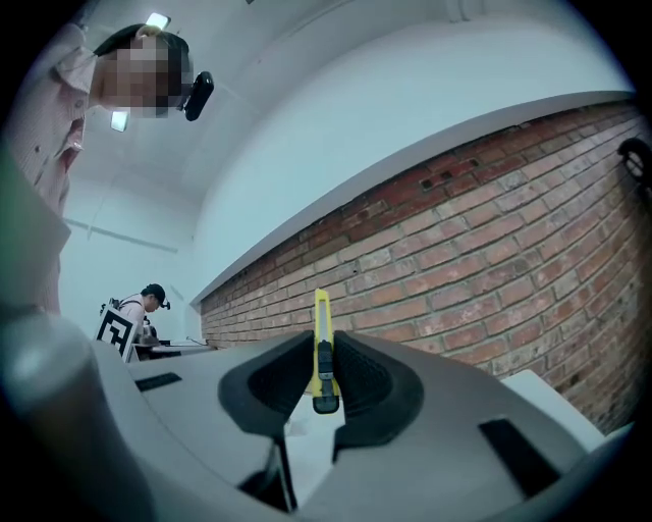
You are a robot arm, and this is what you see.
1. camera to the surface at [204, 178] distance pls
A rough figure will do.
Close to 179 cm.
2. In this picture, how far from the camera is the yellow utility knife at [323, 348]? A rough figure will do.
Its depth is about 10 cm.
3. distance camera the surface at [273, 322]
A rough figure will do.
I'd say 70 cm.
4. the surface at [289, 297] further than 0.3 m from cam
yep
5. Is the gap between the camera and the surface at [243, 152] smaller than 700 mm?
nope
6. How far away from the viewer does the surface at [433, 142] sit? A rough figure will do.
That's 33 cm.
